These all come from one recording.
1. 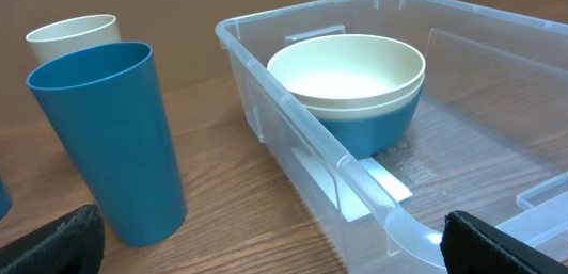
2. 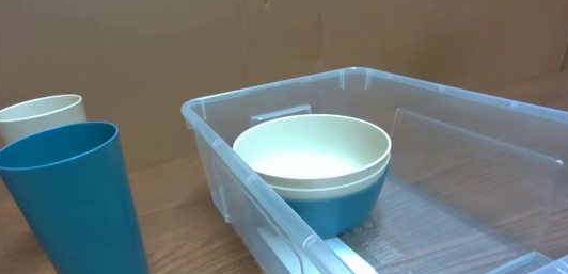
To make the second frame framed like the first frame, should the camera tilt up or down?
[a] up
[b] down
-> [b]
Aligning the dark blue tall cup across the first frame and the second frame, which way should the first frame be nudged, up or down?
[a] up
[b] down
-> [b]
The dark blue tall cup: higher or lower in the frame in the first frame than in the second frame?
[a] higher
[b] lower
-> [a]
